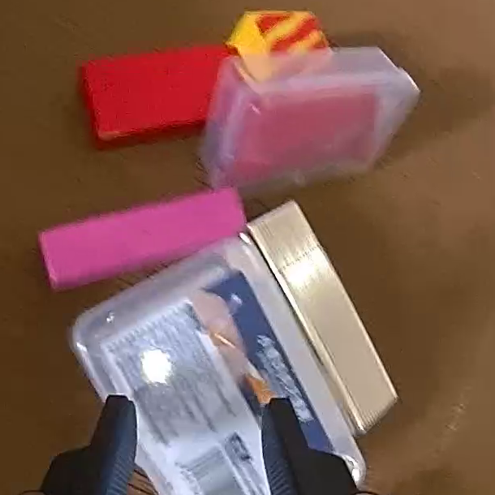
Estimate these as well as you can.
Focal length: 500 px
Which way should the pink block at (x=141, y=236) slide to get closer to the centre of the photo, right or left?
right
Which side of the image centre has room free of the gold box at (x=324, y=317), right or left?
left
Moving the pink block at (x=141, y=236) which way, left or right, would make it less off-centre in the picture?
right
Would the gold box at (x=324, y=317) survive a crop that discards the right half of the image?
no
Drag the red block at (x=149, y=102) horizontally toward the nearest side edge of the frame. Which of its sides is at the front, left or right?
left
